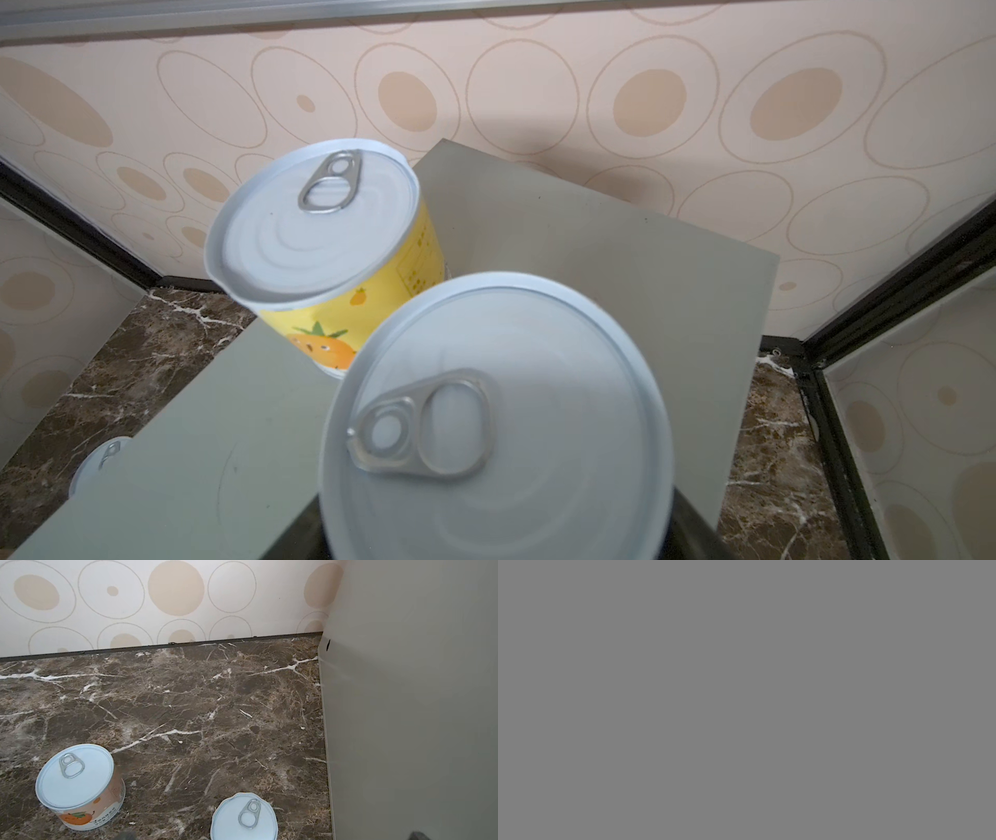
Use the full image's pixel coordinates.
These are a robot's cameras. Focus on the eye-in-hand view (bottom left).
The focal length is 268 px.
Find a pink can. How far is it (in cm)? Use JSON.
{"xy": [243, 835], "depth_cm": 29.1}
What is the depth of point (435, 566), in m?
0.23
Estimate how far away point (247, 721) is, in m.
0.47
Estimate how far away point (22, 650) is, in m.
0.50
